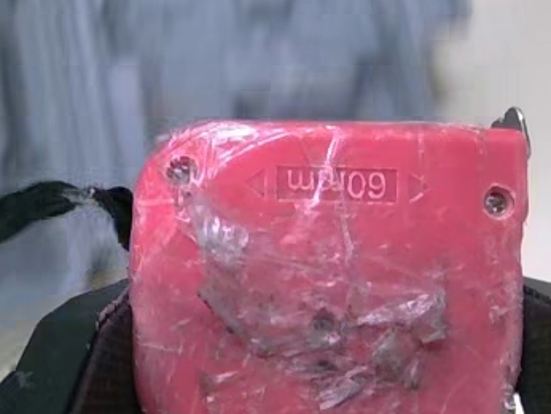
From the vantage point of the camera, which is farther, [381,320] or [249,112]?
[249,112]

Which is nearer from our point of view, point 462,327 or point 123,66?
point 462,327

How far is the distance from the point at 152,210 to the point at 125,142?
13.8 centimetres

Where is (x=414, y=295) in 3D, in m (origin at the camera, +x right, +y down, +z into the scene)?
(0.019, 0.012, 0.084)

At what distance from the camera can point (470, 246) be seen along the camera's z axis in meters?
0.09

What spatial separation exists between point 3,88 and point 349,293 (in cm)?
17.6

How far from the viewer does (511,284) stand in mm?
85

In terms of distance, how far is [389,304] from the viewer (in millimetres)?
84

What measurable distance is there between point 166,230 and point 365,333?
0.03 m

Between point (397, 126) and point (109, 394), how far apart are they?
53 millimetres

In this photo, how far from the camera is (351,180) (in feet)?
0.28

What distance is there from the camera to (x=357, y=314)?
83 millimetres

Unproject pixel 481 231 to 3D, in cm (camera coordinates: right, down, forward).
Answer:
(2.8, 0.3, 8.6)

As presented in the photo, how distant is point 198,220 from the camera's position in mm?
85

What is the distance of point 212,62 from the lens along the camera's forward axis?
0.23 m

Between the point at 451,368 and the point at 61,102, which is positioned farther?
the point at 61,102

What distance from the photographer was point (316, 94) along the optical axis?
23.6cm

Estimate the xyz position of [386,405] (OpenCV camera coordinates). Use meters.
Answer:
(0.015, 0.027, 0.083)

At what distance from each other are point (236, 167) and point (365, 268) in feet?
0.07

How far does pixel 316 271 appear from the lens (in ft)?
0.28

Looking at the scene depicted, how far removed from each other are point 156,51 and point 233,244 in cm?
16.4
